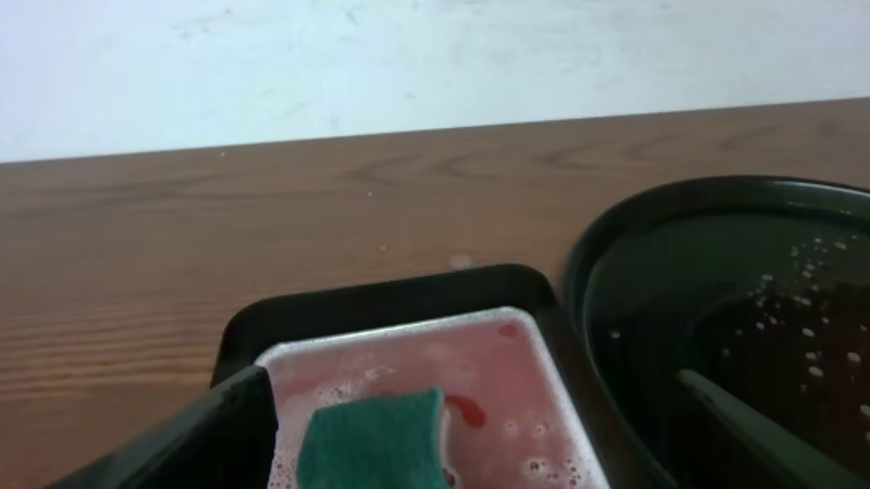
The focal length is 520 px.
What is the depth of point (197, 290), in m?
0.377
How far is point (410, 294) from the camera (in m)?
0.325
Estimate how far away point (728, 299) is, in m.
0.349
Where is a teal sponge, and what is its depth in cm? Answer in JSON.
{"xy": [374, 444], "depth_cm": 23.5}
